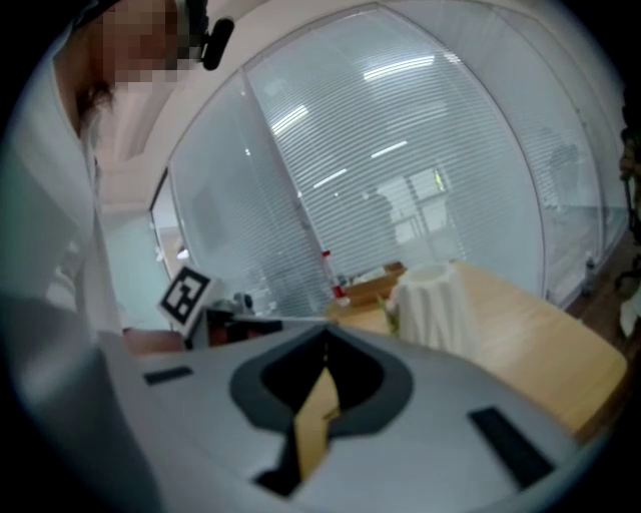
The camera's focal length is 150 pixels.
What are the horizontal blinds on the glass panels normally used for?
They are normally used to control light and provide privacy.
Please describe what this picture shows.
A fisheye view shows a grey gripper device with black parts in the foreground, a person in a light-coloured top on the left, a wooden table bearing a white draped or ridged object, and large glass panels with horizontal blinds behind them.
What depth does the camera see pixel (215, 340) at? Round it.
about 11 cm
